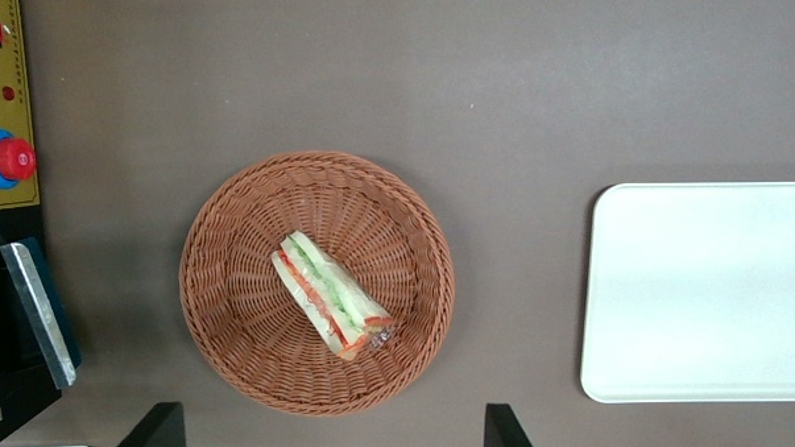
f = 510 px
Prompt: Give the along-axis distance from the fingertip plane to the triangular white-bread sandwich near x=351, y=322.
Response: About 314 millimetres along the axis.

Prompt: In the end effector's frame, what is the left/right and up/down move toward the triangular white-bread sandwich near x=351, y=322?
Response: It's 10 millimetres to the left and 72 millimetres down in the gripper's frame.

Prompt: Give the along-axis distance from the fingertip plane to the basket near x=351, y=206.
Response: About 414 millimetres along the axis.

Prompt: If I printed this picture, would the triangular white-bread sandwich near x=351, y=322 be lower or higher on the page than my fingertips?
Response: In the picture, the triangular white-bread sandwich near x=351, y=322 appears higher than the fingertips.

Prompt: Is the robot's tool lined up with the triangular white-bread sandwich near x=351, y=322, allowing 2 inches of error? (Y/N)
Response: N

